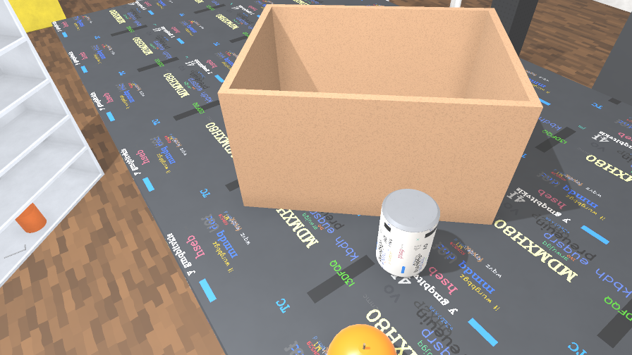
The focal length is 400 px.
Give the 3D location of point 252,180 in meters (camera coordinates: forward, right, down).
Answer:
(0.622, -0.099, 0.005)

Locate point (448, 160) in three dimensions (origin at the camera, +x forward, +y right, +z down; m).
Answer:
(0.544, 0.182, -0.024)

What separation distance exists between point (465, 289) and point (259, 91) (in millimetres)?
386

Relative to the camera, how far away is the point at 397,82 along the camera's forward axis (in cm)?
79.1

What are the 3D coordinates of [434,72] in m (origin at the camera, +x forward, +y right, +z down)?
(0.767, 0.229, -0.202)

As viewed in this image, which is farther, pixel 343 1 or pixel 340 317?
pixel 343 1

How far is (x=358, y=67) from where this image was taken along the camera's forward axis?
779 mm

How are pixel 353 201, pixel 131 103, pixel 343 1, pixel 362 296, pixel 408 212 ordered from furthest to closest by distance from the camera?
pixel 343 1
pixel 131 103
pixel 353 201
pixel 362 296
pixel 408 212

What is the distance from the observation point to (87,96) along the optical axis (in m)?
2.086

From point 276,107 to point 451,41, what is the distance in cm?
39.2

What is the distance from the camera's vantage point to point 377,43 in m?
0.740

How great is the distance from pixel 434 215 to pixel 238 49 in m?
0.788

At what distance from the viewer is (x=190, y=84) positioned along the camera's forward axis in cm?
95.4

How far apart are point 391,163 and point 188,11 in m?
1.024

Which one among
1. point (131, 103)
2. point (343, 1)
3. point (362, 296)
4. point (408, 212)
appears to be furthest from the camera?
point (343, 1)

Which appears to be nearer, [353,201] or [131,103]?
[353,201]

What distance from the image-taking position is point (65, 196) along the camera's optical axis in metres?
1.546

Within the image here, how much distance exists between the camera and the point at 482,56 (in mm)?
695

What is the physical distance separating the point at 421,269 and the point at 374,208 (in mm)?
121

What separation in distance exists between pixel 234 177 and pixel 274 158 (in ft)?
0.537

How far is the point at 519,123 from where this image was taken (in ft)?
1.608

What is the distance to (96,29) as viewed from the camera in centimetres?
120.3
